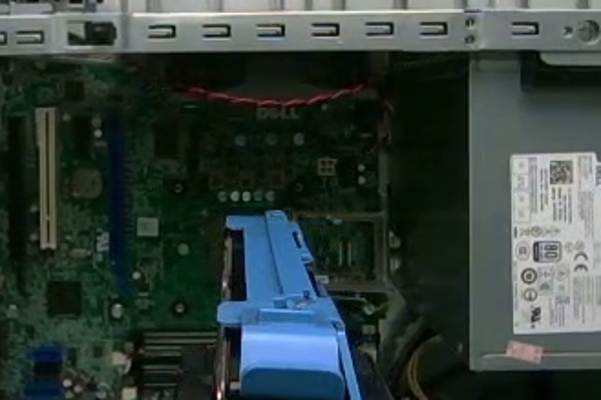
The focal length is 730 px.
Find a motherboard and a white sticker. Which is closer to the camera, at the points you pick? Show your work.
Motherboard: at (121, 167), depth ≈ 44.4 cm
White sticker: at (559, 189), depth ≈ 30.8 cm
Depths: 30.8 < 44.4
Closer: white sticker
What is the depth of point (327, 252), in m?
0.447
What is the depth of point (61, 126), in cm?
44.4
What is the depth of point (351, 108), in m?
0.447
